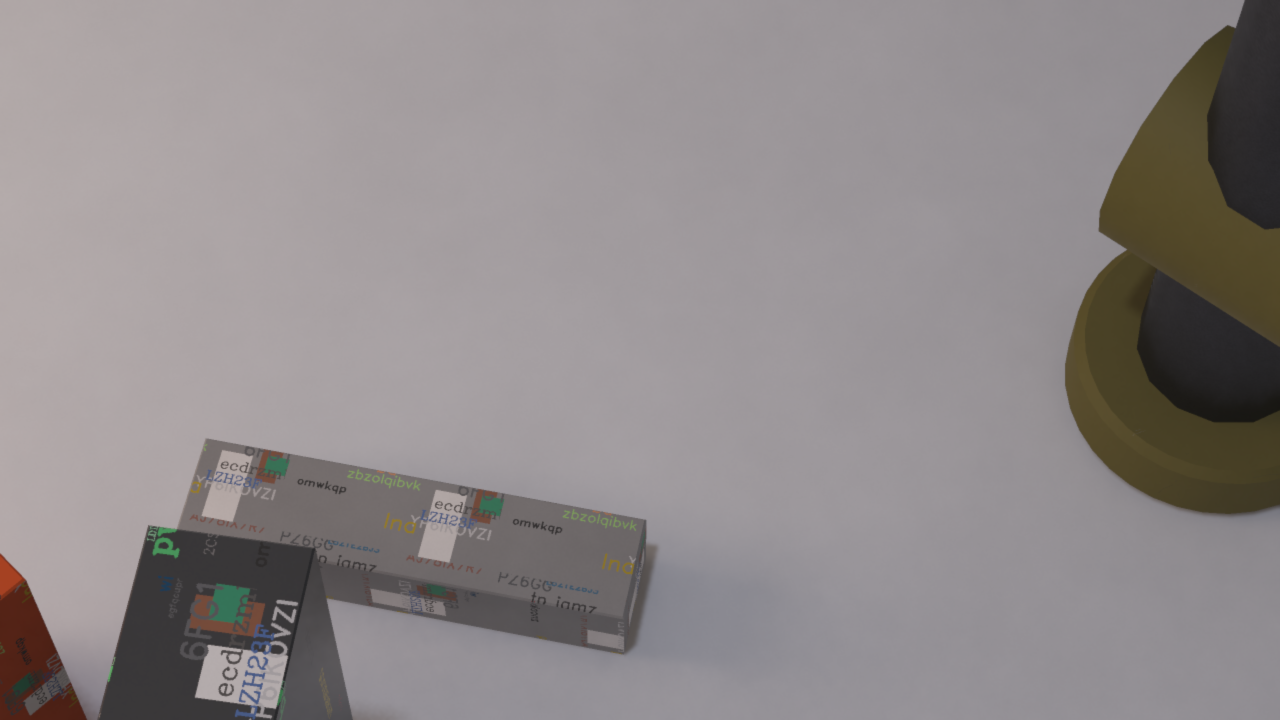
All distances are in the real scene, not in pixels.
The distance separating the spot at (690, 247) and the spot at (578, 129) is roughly 8.0 cm.
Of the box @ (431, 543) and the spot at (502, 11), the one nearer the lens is the box @ (431, 543).
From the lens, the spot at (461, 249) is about 120.6 cm away.
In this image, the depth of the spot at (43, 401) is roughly 116.6 cm.
